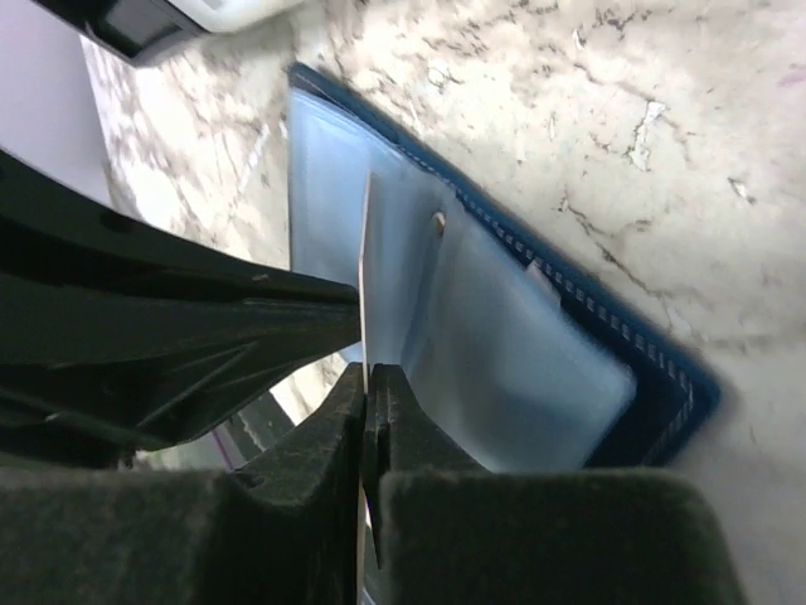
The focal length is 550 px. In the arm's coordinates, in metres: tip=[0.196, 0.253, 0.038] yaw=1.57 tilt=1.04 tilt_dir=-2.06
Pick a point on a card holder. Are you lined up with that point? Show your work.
Card holder: pixel (671, 406)
Spot straight below the gripper: (443, 348)
Offset right in the picture ≈ 0.067 m
Offset up in the picture ≈ 0.019 m (as if seen from straight overhead; perspective puts the point's pixel below the landing spot)
Picture right, in the arm's axes = (cos(yaw), sin(yaw)) = (cos(1.57), sin(1.57)) = (0.001, 1.000)
Picture up, in the arm's axes = (-sin(yaw), cos(yaw)) = (-1.000, 0.001)
Move = offset right × picture right + offset up × picture up = 0.067 × (0.001, 1.000) + 0.019 × (-1.000, 0.001) = (-0.019, 0.067) m
Target = tip + move = (0.196, 0.253) + (-0.019, 0.067) = (0.177, 0.320) m
Distance to move = √((-0.019)² + 0.067²) = 0.070 m
Lined up (within 0.02 m)? 0.070 ≥ 0.02, so no
